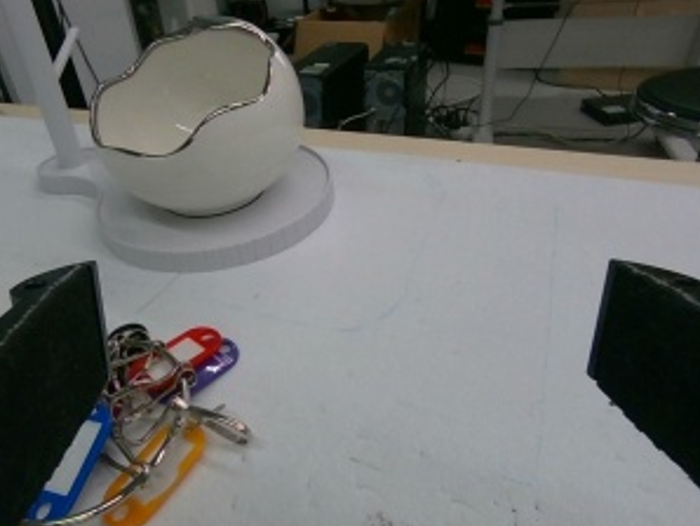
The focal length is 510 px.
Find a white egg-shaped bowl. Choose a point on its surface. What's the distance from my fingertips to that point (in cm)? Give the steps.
Where the fingertips would meet: at (334, 289), depth ≈ 11.2 cm
White egg-shaped bowl: at (170, 123), depth ≈ 36.7 cm
Forward = object depth − fingertip depth = 36.7 − 11.2 = 25.5 cm
Right of the fingertips ≈ -9.8 cm
Down from the fingertips ≈ -10.5 cm
Distance = √(forward² + right² + down²) = √(25.5² + (-9.8)² + (-10.5)²) = 29.3 cm
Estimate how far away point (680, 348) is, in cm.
7.4
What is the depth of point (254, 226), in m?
0.315
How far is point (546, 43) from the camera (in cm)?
155.7
